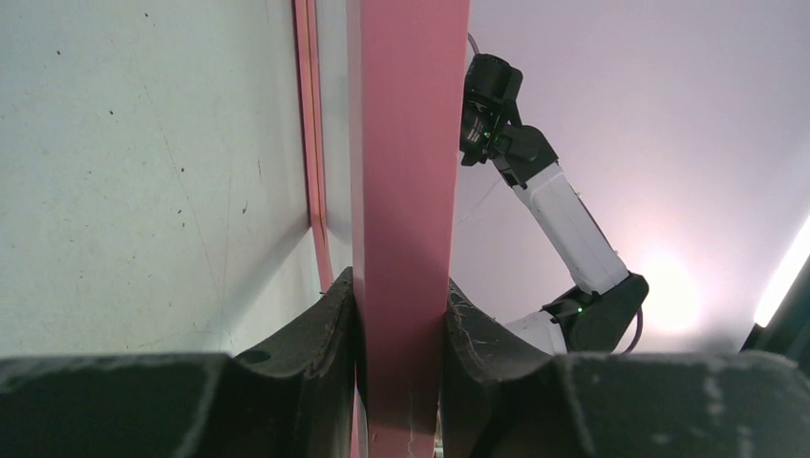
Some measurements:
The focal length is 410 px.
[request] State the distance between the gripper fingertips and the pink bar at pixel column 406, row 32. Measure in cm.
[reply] It measures 9.3cm.
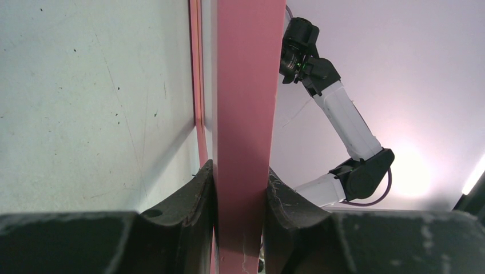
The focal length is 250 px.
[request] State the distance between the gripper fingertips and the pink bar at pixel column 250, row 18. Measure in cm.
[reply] It measures 9.4cm.
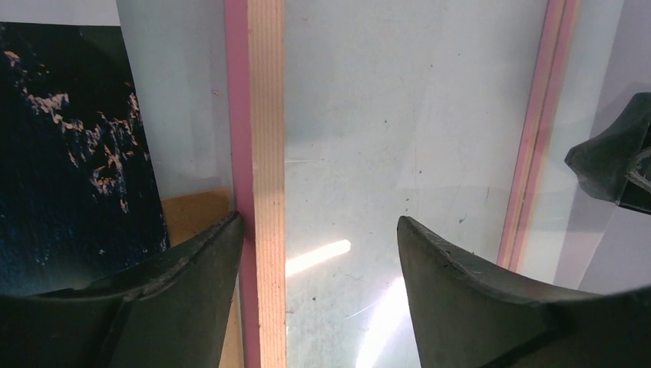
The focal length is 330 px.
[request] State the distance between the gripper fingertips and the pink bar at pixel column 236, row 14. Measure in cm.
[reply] It measures 9.3cm.
